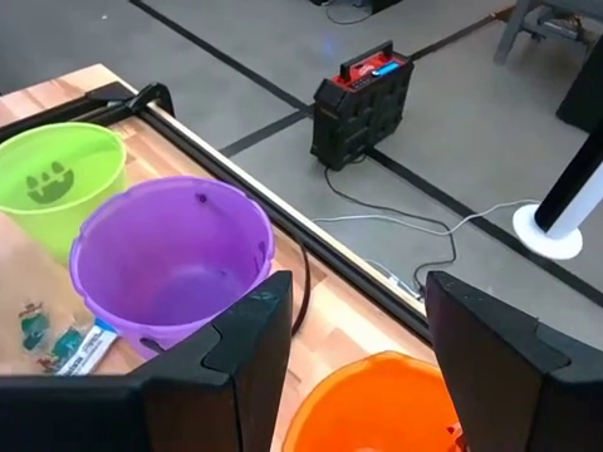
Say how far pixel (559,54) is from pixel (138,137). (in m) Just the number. 3.13
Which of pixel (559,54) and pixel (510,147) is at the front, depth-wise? pixel (510,147)
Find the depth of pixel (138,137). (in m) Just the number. 0.68
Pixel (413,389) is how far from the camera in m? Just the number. 0.32
